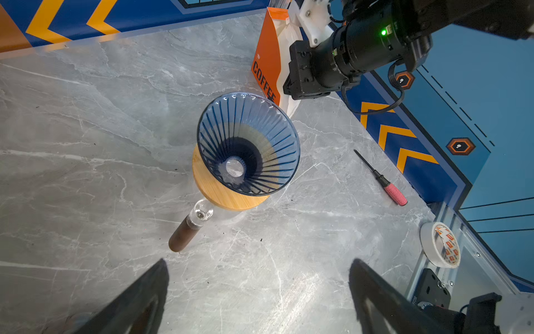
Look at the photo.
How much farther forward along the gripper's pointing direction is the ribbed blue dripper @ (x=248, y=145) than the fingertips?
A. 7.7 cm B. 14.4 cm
B
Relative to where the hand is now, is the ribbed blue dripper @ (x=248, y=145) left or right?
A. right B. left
B
